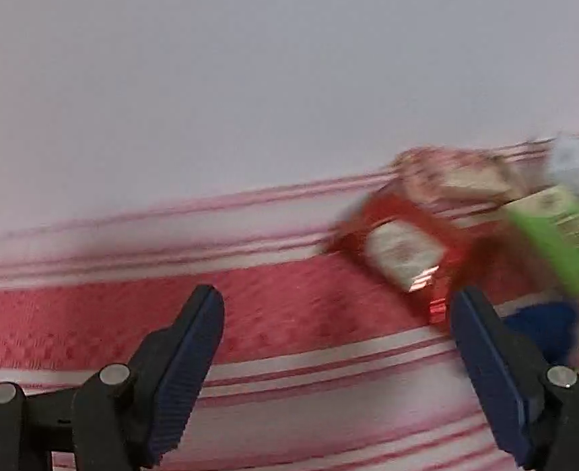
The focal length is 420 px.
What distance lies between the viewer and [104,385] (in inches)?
3.06

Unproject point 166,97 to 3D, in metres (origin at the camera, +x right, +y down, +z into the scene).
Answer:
(-0.064, -0.068, 0.199)

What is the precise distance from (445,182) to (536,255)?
2.76 inches

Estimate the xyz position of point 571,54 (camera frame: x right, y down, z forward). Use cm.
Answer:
(19.3, -12.0, 21.9)

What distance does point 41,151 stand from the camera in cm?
20.5

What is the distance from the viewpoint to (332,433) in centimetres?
15.1

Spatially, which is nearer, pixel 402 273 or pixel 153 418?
pixel 153 418

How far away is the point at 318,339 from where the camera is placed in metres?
0.18

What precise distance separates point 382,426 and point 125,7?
0.21m

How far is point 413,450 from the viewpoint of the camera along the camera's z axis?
142mm

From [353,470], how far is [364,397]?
32 millimetres

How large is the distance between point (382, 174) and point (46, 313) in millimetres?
210

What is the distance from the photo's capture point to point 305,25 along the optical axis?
0.18 m

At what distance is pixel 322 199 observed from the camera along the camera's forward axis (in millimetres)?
236

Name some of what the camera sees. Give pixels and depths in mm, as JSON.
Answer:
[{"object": "red packet", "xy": [398, 252], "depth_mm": 183}, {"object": "green carton", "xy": [567, 245], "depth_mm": 169}]

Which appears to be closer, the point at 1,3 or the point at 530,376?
the point at 530,376

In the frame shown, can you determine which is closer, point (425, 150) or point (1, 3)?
point (1, 3)

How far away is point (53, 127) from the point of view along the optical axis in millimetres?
197
